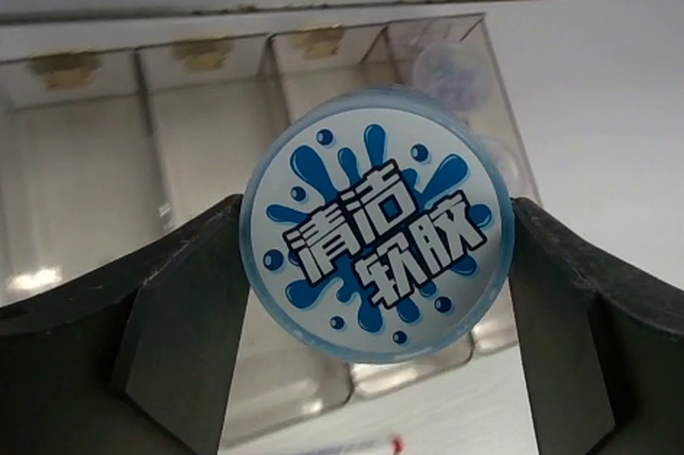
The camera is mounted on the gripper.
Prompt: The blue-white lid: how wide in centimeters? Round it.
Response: 6 centimetres

